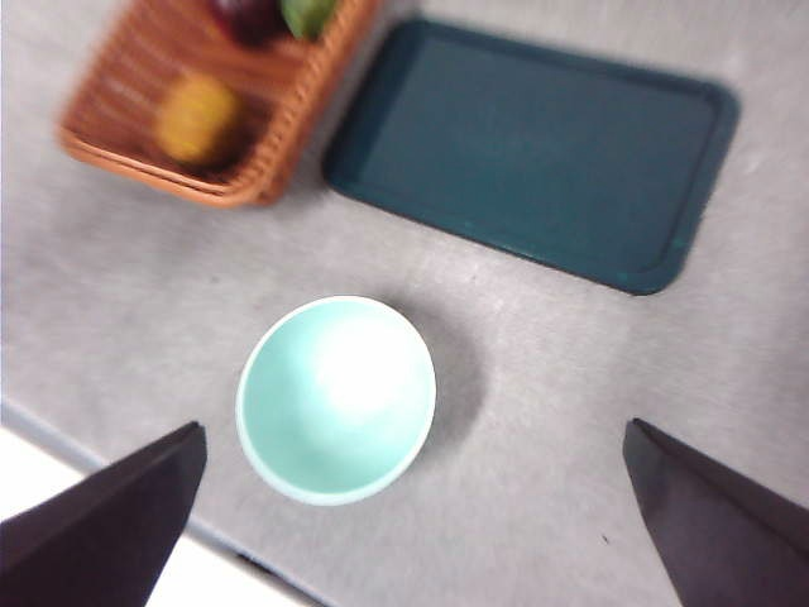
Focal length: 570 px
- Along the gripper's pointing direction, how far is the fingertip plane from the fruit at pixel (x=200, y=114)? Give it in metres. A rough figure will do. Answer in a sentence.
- Depth-wise, along the approach, the fruit at pixel (x=200, y=114) lies in front of the fingers by 0.34m.
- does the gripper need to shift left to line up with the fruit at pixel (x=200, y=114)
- yes
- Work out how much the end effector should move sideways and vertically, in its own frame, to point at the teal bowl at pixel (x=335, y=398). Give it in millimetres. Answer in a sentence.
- In the tool frame, pointing the fingers straight at the teal bowl at pixel (x=335, y=398) calls for a shift of 54mm left and 128mm down.
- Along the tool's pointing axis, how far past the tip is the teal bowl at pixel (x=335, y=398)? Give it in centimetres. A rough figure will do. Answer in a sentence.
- Ignoring sideways offset, the teal bowl at pixel (x=335, y=398) is ahead of the fingertips along the approach axis by 23cm.
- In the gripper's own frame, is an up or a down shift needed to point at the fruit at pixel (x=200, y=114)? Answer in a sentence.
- To aim directly at the fruit at pixel (x=200, y=114), the end effector must shift, in its own frame, up.
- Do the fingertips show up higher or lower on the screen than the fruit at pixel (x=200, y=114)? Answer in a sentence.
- In the image, the fingertips appear lower than the fruit at pixel (x=200, y=114).
